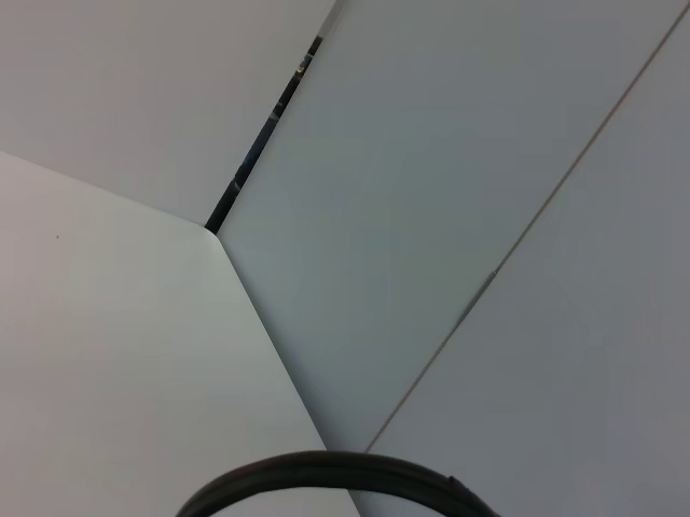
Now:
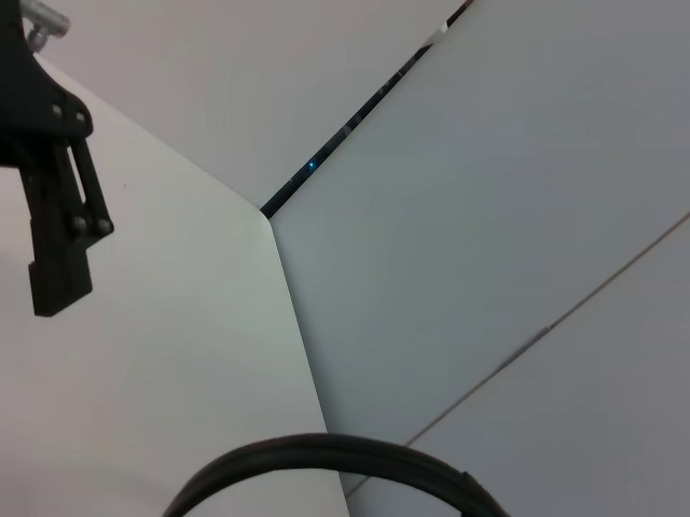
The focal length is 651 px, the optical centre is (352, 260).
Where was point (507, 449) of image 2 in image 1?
[482, 396]
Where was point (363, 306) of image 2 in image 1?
[323, 295]
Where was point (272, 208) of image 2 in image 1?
[216, 222]
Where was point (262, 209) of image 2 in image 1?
[206, 225]
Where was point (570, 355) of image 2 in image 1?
[520, 293]
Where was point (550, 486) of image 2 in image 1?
[528, 420]
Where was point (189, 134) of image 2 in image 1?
[113, 169]
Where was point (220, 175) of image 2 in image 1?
[155, 202]
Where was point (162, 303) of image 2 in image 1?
[119, 341]
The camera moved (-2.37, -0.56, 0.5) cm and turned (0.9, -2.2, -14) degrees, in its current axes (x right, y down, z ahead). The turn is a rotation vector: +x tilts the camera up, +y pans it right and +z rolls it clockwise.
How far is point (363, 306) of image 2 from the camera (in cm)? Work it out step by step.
In image 1: (323, 295)
Lens distortion: small
Corrected for the turn = (323, 295) rotated by (-0.9, 2.2, 14) degrees = (339, 300)
Shift in x = 339 - 363 = -24 px
Pixels from centre = 339 - 352 = -13 px
Depth = (focal length · move right - pixels from centre · move ahead) / shift = (651 · (-2.37) - (-13) · 0.5) / (-24) = (-1542.87 - (-6.5)) / (-24) = -1536.37 / (-24) = 64.0 cm
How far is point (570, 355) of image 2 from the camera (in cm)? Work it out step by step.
In image 1: (520, 293)
Lens distortion: small
Corrected for the turn = (520, 293) rotated by (-0.9, 2.2, 14) degrees = (533, 347)
Shift in x = 533 - 570 = -37 px
Pixels from centre = 533 - 352 = 181 px
Depth = (focal length · move right - pixels from centre · move ahead) / shift = (651 · (-2.37) - 181 · 0.5) / (-37) = (-1542.87 - 90.5) / (-37) = -1633.37 / (-37) = 44.1 cm
